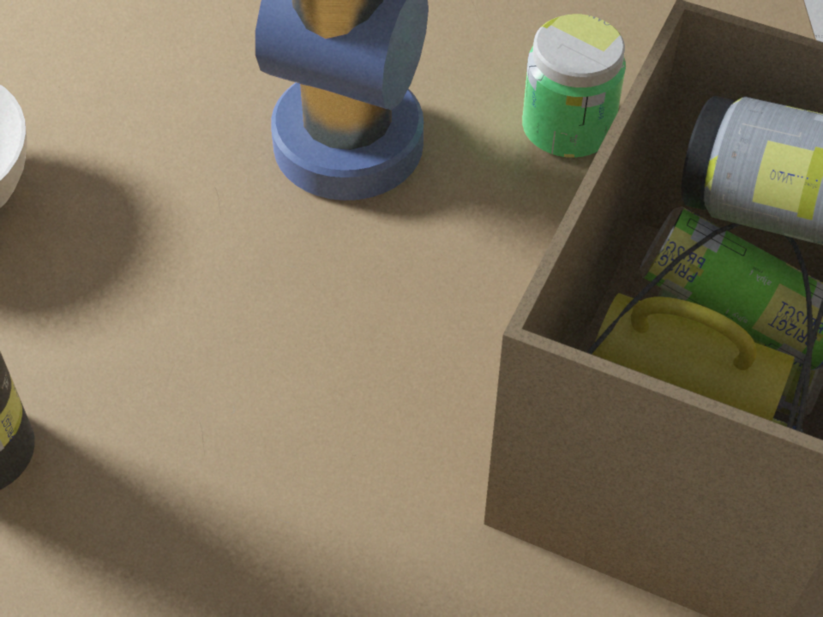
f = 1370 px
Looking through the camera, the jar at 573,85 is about 1047 millimeters away.
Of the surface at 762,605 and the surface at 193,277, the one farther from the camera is the surface at 193,277.
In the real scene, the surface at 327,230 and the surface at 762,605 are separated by 437 millimeters, point to point.
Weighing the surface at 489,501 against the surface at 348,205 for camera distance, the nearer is the surface at 489,501.
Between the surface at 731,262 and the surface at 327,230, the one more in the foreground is the surface at 731,262.
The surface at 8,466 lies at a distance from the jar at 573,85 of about 499 millimeters.
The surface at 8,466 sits 919 millimeters from the camera.
